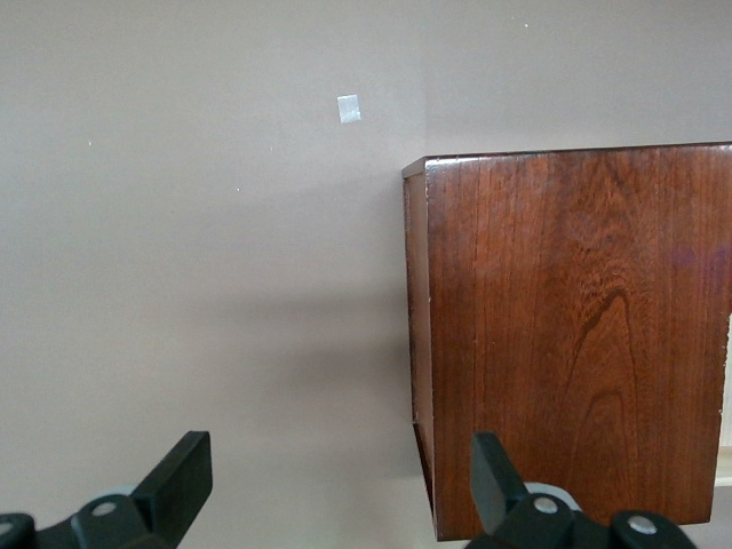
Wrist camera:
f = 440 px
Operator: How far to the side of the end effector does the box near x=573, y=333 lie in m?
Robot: 0.179m to the right
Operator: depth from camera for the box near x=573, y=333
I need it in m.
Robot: roughly 0.367m
